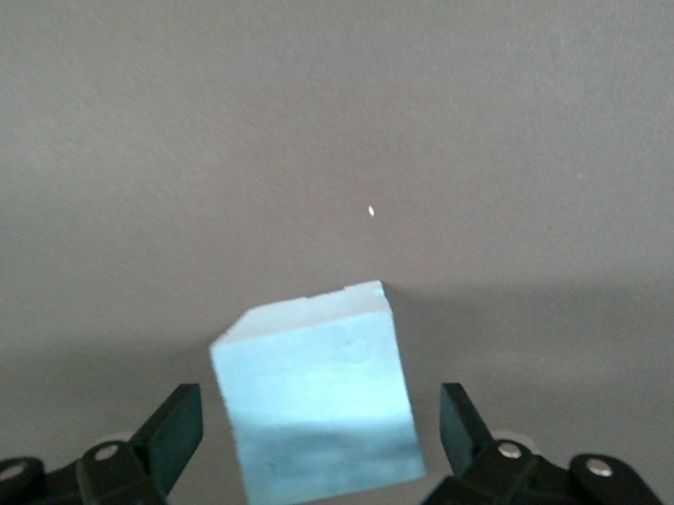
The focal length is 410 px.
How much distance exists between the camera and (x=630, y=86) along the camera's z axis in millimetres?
183

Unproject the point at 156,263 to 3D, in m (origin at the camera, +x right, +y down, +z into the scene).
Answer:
(-0.087, 0.004, 0.193)

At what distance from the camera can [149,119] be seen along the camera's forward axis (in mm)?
186

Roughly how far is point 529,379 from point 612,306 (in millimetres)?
53

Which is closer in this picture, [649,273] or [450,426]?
[450,426]

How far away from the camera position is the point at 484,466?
0.098m

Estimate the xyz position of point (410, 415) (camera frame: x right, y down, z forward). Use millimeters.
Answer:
(23, 53, 134)

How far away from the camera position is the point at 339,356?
0.132 m

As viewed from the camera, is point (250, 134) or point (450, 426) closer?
point (450, 426)

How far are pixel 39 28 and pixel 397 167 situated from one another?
174mm

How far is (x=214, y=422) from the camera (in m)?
0.201

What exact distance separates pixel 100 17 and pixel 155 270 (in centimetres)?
11.7

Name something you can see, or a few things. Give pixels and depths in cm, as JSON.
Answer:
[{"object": "blue block", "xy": [317, 405], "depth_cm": 13.4}]

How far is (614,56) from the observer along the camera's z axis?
18.2cm

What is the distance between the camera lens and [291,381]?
0.133 meters

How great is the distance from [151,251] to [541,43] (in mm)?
204

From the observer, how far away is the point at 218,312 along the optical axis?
7.68 inches

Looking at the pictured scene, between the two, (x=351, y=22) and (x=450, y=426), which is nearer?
(x=450, y=426)
